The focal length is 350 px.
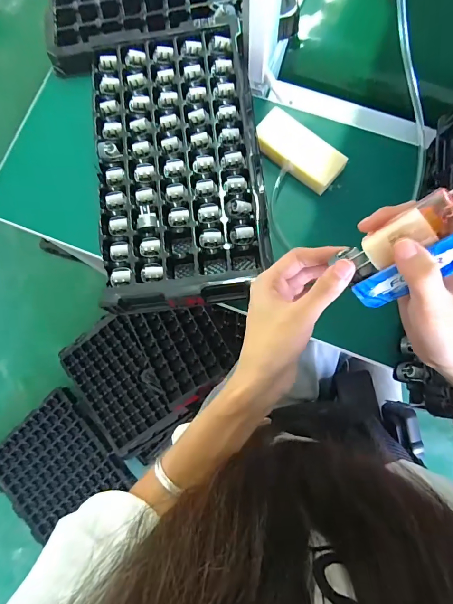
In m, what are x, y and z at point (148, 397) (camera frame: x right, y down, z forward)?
(-0.235, 0.288, 1.043)

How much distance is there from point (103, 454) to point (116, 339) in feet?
1.156

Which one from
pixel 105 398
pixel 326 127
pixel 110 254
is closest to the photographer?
pixel 110 254

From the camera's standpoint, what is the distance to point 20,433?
110.2 centimetres

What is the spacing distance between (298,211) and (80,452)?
39.76 inches

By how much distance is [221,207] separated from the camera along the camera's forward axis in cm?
41.2

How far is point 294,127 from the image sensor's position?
1.486 feet

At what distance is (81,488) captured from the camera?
106.6 cm

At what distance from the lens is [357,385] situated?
53.5cm

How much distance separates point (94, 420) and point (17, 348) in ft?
1.277

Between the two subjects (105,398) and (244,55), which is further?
(105,398)

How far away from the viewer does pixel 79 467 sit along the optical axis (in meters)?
1.076

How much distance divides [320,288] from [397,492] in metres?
0.245

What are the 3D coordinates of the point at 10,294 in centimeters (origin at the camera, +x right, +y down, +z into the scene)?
(-75.8, -2.6, 121.6)

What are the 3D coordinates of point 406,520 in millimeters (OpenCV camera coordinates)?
(173, 209, 332)

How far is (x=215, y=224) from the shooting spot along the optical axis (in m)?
0.409

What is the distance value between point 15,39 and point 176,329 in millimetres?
1385

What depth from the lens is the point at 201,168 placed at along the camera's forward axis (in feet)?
1.381

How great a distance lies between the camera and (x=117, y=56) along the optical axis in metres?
0.452

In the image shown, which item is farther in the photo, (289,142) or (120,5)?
(120,5)

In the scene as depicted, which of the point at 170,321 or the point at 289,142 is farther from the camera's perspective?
the point at 170,321

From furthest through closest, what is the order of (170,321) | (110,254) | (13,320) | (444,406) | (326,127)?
(13,320)
(170,321)
(326,127)
(110,254)
(444,406)

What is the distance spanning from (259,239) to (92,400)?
34.51 inches
